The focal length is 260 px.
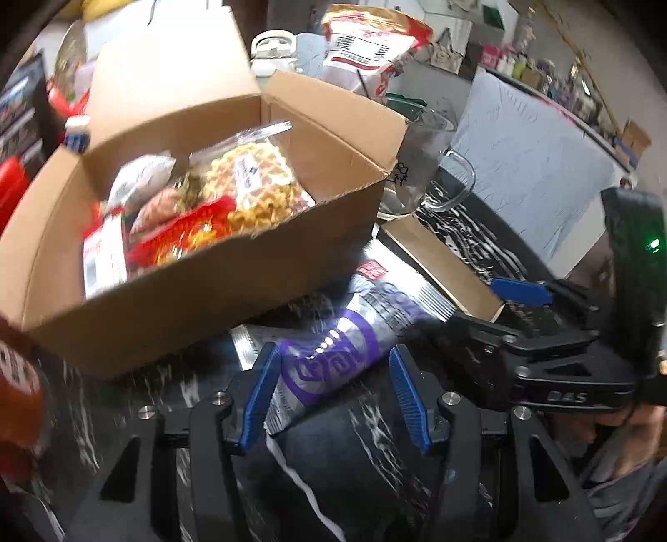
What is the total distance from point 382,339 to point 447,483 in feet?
0.270

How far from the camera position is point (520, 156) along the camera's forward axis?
1.456 feet

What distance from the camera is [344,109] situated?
158 mm

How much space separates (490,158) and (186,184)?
654mm

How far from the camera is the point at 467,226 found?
26.8 cm

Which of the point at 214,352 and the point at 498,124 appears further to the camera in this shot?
the point at 498,124

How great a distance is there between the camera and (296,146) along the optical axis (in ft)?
0.743

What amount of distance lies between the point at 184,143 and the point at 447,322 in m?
0.326

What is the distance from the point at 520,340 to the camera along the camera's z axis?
0.338 ft

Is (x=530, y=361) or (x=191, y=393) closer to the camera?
(x=530, y=361)

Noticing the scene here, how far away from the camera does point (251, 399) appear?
77 mm

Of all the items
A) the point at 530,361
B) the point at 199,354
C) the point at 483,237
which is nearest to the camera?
the point at 530,361

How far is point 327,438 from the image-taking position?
0.132 meters

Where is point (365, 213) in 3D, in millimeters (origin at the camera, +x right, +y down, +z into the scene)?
(20, -42, 151)

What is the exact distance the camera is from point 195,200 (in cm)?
19.4

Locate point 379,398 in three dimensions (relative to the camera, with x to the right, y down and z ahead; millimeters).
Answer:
(30, 74, 150)

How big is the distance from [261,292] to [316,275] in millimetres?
41
